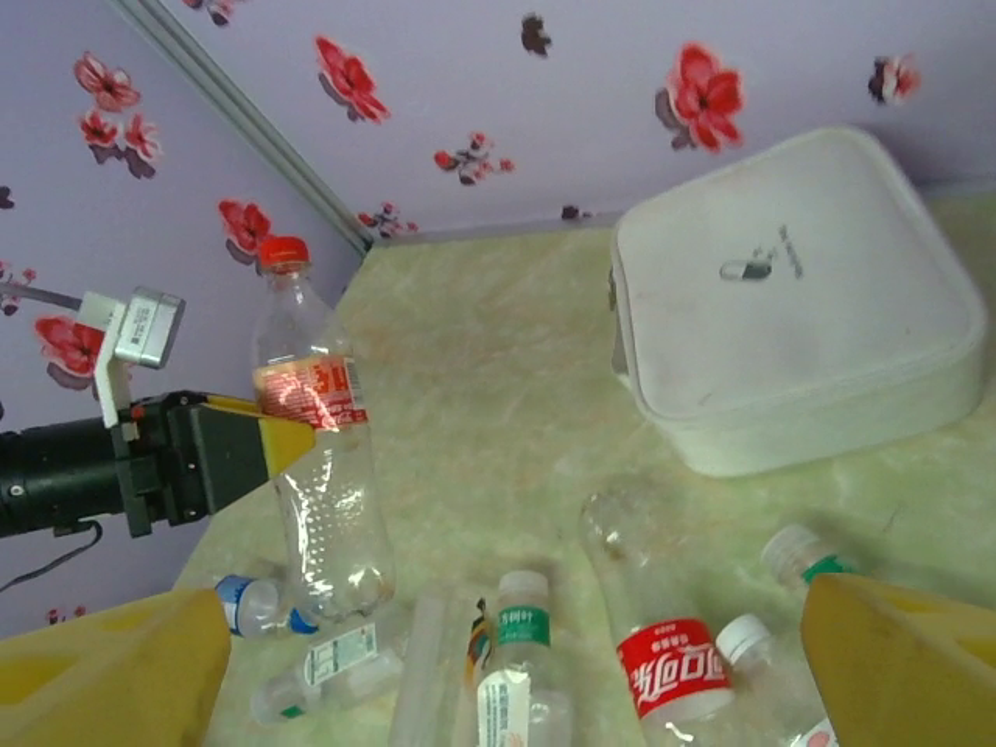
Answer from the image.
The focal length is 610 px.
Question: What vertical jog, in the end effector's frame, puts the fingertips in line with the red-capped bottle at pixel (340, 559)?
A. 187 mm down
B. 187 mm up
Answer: A.

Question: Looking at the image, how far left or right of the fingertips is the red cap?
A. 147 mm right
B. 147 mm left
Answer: B.

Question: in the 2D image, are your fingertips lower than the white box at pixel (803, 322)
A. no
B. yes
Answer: B.

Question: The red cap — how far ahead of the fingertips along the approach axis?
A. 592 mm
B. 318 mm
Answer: B.

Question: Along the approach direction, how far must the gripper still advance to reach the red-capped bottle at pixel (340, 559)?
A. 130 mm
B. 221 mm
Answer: B.

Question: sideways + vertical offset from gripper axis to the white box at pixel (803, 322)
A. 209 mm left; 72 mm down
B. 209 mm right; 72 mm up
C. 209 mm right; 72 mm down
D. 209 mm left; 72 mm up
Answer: C.

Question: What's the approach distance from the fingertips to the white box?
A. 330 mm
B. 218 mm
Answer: A.

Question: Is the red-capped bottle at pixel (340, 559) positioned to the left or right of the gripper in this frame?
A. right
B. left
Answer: B.

